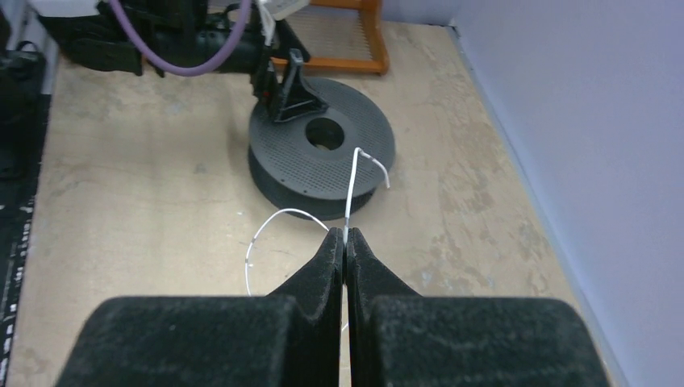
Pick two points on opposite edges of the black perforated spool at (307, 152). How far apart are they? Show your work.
True size ≈ 20.6 cm
Opposite edges: (265, 195), (364, 95)
Apparent size = √((364 − 265)² + (195 − 95)²) = 141 px
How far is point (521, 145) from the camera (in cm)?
65.5
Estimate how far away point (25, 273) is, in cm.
36.7
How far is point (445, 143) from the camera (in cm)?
61.3
